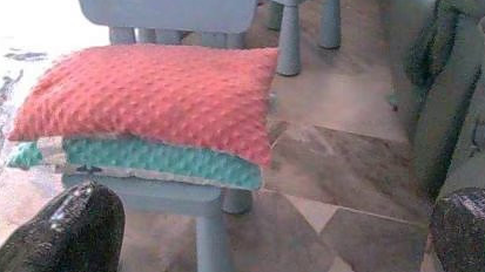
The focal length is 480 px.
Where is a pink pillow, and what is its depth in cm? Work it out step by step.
Position in the image: (183, 95)
Opposite edges: (32, 91), (267, 106)
Size in the image = sqrt((267 - 32)^2 + (106 - 91)^2) = 235 px
True size ≈ 39.8 cm
Depth = focal length * true size / size in the image = 480 * 39.8 / 235 = 81.3 cm
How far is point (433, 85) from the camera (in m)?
1.090
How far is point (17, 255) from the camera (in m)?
0.071
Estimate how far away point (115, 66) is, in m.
0.817
